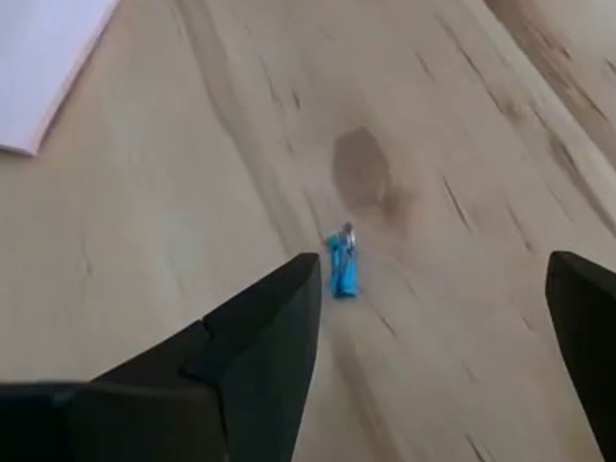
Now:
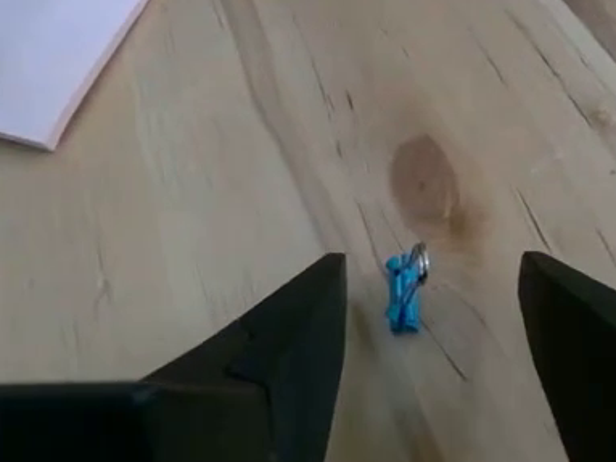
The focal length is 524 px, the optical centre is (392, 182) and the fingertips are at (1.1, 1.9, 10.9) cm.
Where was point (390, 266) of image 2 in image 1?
[330, 243]
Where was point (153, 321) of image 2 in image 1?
[135, 305]
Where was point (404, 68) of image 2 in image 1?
[345, 69]
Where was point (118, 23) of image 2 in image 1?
[84, 38]
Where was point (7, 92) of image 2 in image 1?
out of view
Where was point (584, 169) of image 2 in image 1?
[499, 155]
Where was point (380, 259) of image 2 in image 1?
[323, 239]
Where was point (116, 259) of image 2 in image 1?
[96, 250]
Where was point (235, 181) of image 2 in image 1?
[198, 176]
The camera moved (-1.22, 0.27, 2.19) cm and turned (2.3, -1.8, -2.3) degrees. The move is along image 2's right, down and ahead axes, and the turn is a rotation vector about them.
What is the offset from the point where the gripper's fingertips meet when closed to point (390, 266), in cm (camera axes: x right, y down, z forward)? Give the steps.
Same point in image 1: (330, 243)
Lens distortion: small
With the camera's turn undone = (330, 243) rotated by (-2.3, 1.8, 2.3) degrees = (344, 262)
Disparity in x = 344 − 390 = -46 px
Pixels from centre = 344 − 392 = -48 px
Depth = (focal length × move right − pixels from centre × move ahead) ÷ disparity = (524 × (-1.22) − (-48) × 2.19) ÷ (-46) = (-639.28 − (-105.12)) ÷ (-46) = -534.16 ÷ (-46) = 11.6 cm
Right of the camera = (x − centre x) × depth ÷ focal length = (390 − 392) × 11.6 ÷ 524 = 0.0 cm
Down from the camera = (y − centre y) × depth ÷ focal length = (266 − 182) × 11.6 ÷ 524 = 1.9 cm
Offset = (right, down, depth) − fingertips = (0.0, 1.9, 11.6) − (1.1, 1.9, 10.9) = (-1.1, 0.0, 0.7) cm
Between the fingers? maybe
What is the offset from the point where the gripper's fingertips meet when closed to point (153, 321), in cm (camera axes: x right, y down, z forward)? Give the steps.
Same point in image 1: (135, 305)
Lens distortion: small
With the camera's turn undone = (135, 305) rotated by (-2.3, 1.8, 2.3) degrees = (148, 315)
Disparity in y = 315 − 321 = -6 px, too small to triangulate
Depth ≈ 12.1 cm
Right of the camera = (x − centre x) × depth ÷ focal length = (153 − 392) × 12.1 ÷ 524 = -5.5 cm
Down from the camera = (y − centre y) × depth ÷ focal length = (321 − 182) × 12.1 ÷ 524 = 3.2 cm
Offset = (right, down, depth) − fingertips = (-5.5, 3.2, 12.1) − (1.1, 1.9, 10.9) = (-6.6, 1.3, 1.2) cm
Between the fingers? no
